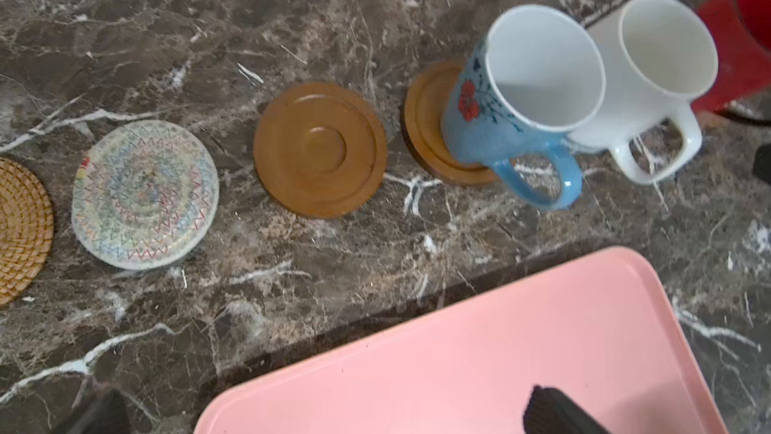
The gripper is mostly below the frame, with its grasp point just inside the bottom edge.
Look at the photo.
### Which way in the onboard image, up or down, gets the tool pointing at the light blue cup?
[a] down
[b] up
b

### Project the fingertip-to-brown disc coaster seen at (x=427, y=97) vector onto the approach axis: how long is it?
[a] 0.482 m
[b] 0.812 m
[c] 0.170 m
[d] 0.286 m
d

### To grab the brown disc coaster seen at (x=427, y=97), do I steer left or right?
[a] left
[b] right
b

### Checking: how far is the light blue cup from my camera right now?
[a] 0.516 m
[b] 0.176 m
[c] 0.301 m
c

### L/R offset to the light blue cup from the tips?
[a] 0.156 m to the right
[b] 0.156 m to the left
a

